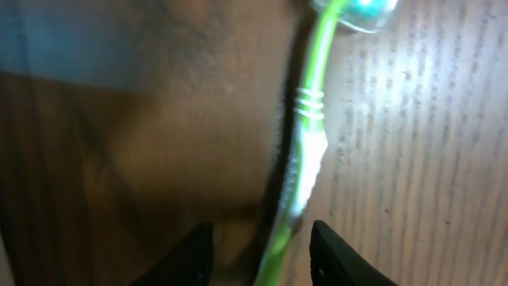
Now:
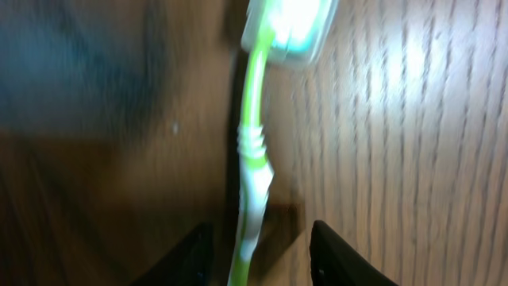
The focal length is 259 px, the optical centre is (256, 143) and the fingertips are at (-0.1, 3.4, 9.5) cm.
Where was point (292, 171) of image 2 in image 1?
[339, 142]
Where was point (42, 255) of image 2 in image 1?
[70, 215]
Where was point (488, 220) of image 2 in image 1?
out of view
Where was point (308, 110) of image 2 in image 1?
[361, 81]
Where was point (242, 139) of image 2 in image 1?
[303, 98]
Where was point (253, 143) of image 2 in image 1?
[314, 104]
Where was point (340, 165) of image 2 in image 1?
[385, 140]
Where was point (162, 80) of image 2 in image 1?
[222, 36]
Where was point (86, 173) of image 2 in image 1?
[130, 128]
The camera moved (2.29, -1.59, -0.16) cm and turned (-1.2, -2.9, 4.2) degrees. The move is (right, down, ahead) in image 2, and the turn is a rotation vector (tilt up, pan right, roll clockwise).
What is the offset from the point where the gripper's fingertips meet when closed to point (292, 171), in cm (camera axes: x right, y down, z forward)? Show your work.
In image 1: (339, 142)
Lens distortion: small
Without the rotation = (339, 142) rotated by (1.2, 2.9, -4.2) degrees = (353, 130)
Disparity in x = 353 - 292 = 61 px
Pixels from centre = 353 - 256 = 97 px
Depth = (focal length × move right - pixels from centre × move ahead) / disparity = (259 × 2.29 - 97 × (-0.16)) / 61 = (593.11 - (-15.52)) / 61 = 608.63 / 61 = 10.0 cm
Right of the camera = (x - centre x) × depth / focal length = (292 - 256) × 10.0 / 259 = 1.4 cm
Down from the camera = (y - centre y) × depth / focal length = (171 - 143) × 10.0 / 259 = 1.1 cm
Offset = (right, down, depth) - fingertips = (1.4, 1.1, 10.0) - (-0.1, 3.4, 9.5) = (1.5, -2.3, 0.5) cm
If I closed now, would that point be between the fingertips? no
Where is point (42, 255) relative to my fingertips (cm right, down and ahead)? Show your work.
In image 1: (70, 215)
Lens distortion: small
Without the rotation = (70, 215) rotated by (1.2, 2.9, -4.2) degrees = (95, 219)
Disparity in x = 95 - 42 = 53 px
Pixels from centre = 95 - 256 = -161 px
Depth = (focal length × move right - pixels from centre × move ahead) / disparity = (259 × 2.29 - (-161) × (-0.16)) / 53 = (593.11 - 25.76) / 53 = 567.35 / 53 = 10.7 cm
Right of the camera ≈ -9.0 cm
Down from the camera ≈ 4.7 cm
Offset = (right, down, depth) - fingertips = (-9.0, 4.7, 10.7) - (-0.1, 3.4, 9.5) = (-8.9, 1.3, 1.2) cm
If I closed now, would that point be between the fingertips? no
